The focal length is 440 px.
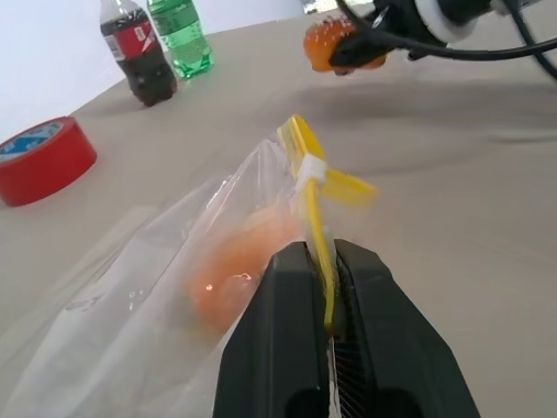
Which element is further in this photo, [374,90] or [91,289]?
[374,90]

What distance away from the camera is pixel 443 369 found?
0.062 metres

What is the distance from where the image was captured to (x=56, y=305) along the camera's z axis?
0.277 metres

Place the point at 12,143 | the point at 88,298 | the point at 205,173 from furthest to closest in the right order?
the point at 12,143, the point at 205,173, the point at 88,298

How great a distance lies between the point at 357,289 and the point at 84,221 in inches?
13.63

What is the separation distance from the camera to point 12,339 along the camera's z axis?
0.865 feet

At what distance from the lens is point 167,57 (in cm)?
65.2

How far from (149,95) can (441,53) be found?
404 millimetres

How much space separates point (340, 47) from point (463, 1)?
0.103 meters

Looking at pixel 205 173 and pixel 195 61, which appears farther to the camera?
pixel 195 61

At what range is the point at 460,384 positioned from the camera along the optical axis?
0.061 meters

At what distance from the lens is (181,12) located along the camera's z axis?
1.859 ft

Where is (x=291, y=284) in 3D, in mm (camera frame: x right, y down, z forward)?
(2, 13, 74)

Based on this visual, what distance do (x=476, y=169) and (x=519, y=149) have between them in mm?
28

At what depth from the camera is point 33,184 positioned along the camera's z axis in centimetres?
44.4

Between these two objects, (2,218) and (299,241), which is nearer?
(299,241)

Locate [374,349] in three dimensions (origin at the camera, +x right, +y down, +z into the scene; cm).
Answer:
(1.4, 2.1, 6.3)

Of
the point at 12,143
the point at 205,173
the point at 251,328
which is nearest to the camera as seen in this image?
the point at 251,328

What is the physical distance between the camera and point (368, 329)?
0.214ft

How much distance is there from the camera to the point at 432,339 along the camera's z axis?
0.215ft

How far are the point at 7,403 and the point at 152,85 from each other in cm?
43.1

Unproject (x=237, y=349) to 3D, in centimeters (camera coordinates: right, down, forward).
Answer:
(-0.6, 2.2, 6.6)

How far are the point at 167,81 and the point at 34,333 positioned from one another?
39.5 cm
